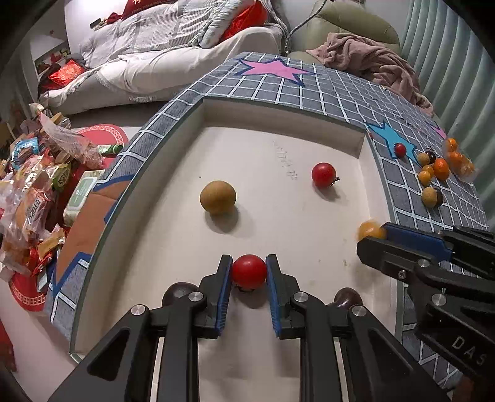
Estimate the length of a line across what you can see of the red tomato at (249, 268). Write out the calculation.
Actual size ≈ 2.1 cm
Edges: (249, 254), (249, 289)
Size in the image = 289 - 254 = 35 px
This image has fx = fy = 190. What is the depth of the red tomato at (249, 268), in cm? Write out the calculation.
Distance = focal length · actual size / size in the image = 190 · 2.1 / 35 = 11.4 cm
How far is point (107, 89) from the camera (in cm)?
90.3
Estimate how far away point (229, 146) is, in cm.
19.6
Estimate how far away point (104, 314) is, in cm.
9.6
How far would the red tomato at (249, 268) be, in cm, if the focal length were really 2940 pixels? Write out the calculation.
Distance = focal length · actual size / size in the image = 2940 · 2.1 / 35 = 176.4 cm
